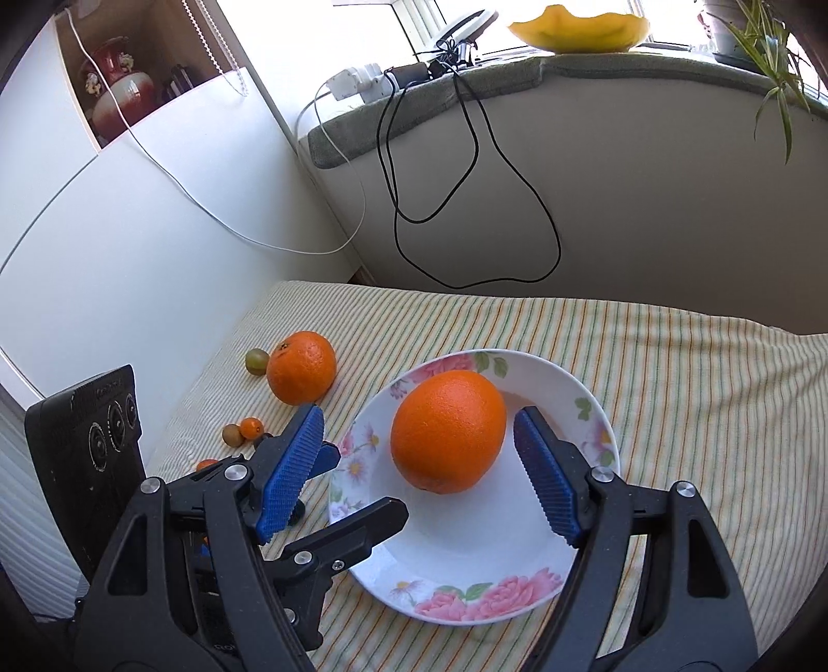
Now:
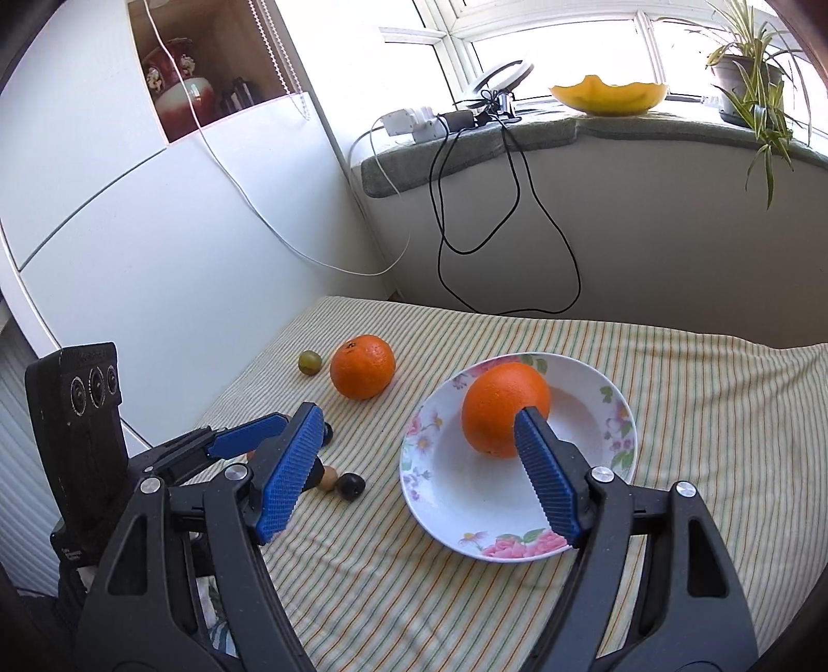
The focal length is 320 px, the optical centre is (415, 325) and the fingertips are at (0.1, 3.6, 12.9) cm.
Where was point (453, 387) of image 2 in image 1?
[391, 397]
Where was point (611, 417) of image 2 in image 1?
[589, 441]
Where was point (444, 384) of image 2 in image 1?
[383, 391]
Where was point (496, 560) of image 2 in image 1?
[432, 620]
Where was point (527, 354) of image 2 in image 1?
[483, 352]
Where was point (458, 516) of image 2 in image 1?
[395, 556]
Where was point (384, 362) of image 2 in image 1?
[319, 364]
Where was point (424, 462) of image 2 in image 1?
[356, 491]
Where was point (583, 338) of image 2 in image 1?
[558, 323]
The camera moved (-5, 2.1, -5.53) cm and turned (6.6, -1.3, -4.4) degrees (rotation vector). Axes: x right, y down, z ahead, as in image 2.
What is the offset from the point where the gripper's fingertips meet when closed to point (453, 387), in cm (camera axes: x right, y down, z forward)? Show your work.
Same point in image 1: (391, 397)
Lens distortion: small
With the camera's turn undone = (391, 397) rotated by (-6.6, 1.3, 4.4) degrees = (391, 435)
Disparity in x = 391 − 453 = -62 px
Pixels from centre = 391 − 415 = -24 px
Depth = (focal length × move right − pixels from centre × move ahead) ÷ disparity = (320 × (-5) − (-24) × (-5.53)) ÷ (-62) = (-1600 − 132.72) ÷ (-62) = -1732.72 ÷ (-62) = 27.9 cm
Right of the camera = (x − centre x) × depth ÷ focal length = (453 − 415) × 27.9 ÷ 320 = 3.3 cm
Down from the camera = (y − centre y) × depth ÷ focal length = (387 − 325) × 27.9 ÷ 320 = 5.4 cm
Offset = (right, down, depth) − fingertips = (3.3, 5.4, 27.9) − (0.1, 3.6, 12.9) = (3.2, 1.8, 15.0) cm
Between the fingers? no
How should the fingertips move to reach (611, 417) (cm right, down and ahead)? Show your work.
Same point in image 1: (589, 441)
Lens distortion: noticeable, but triangulation still works here
With the camera's turn undone = (589, 441) rotated by (-6.6, 1.3, 4.4) degrees = (597, 501)
Disparity in y = 501 − 417 = 84 px
Pixels from centre = 501 − 325 = 176 px
Depth = (focal length × move down − pixels from centre × move ahead) ÷ disparity = (320 × 2.1 − 176 × (-5.53)) ÷ 84 = (672 − (-973.28)) ÷ 84 = 1645.28 ÷ 84 = 19.6 cm
Right of the camera ≈ 14.5 cm
Down from the camera ≈ 6.8 cm
Offset = (right, down, depth) − fingertips = (14.5, 6.8, 19.6) − (0.1, 3.6, 12.9) = (14.4, 3.2, 6.7) cm
Between the fingers? no
